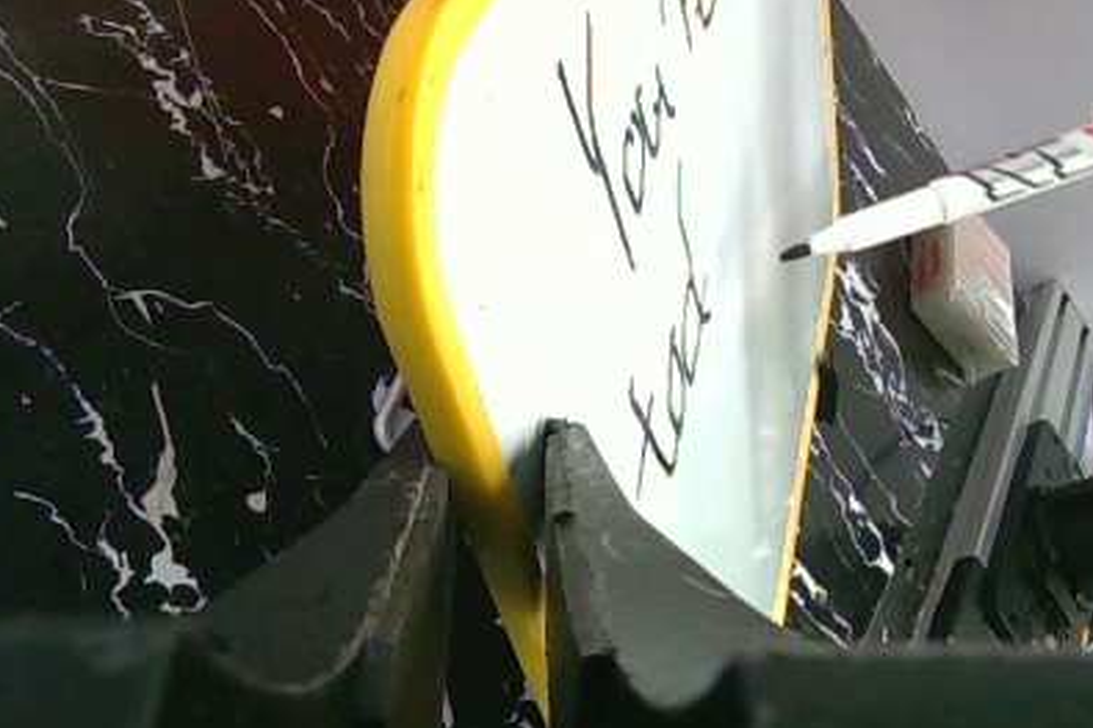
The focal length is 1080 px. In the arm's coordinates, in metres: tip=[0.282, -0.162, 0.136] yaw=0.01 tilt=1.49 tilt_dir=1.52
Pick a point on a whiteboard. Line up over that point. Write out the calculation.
Whiteboard: pixel (601, 150)
Spot straight below the gripper: (491, 451)
Error right in the picture: about 0.005 m
Error up in the picture: about 0.046 m
Picture right, in the arm's axes = (cos(yaw), sin(yaw)) = (cos(0.01), sin(0.01)) = (1.000, 0.010)
Picture up, in the arm's axes = (-sin(yaw), cos(yaw)) = (-0.010, 1.000)
Move = error right * picture right + error up * picture up = 0.005 * (1.000, 0.010) + 0.046 * (-0.010, 1.000) = (0.005, 0.046) m
Target = tip + move = (0.282, -0.162) + (0.005, 0.046) = (0.287, -0.116) m
Length of the move = sqrt(0.005^2 + 0.046^2) = 0.046 m
Lined up before moving (within 0.02 m)? 0.046 >= 0.02, so no
